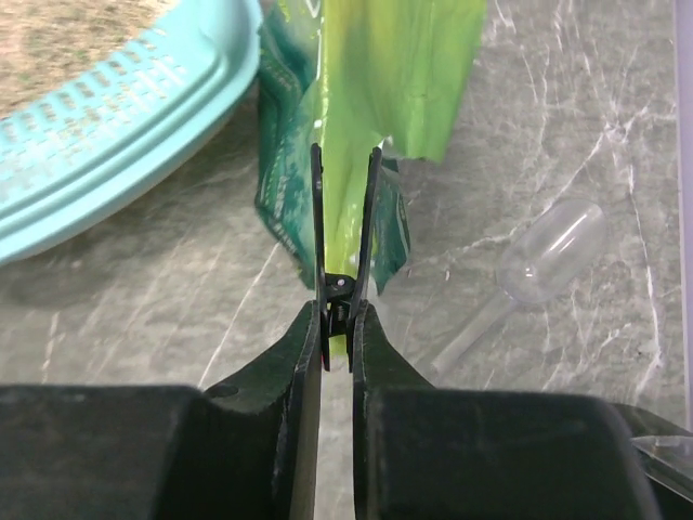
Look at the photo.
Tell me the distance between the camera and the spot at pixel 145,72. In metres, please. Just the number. 0.285
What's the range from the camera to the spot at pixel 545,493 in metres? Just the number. 0.029
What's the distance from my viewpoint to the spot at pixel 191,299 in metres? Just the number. 0.369
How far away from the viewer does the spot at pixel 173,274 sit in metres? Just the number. 0.369
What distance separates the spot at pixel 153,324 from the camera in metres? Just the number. 0.361
